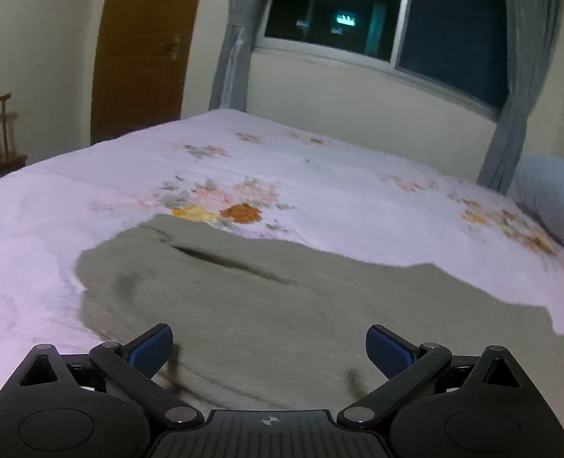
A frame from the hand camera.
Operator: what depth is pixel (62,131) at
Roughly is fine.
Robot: 1711 mm
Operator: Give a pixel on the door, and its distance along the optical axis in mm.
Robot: (141,51), 1616 mm
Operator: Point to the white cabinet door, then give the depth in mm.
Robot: I can't find the white cabinet door in this picture.
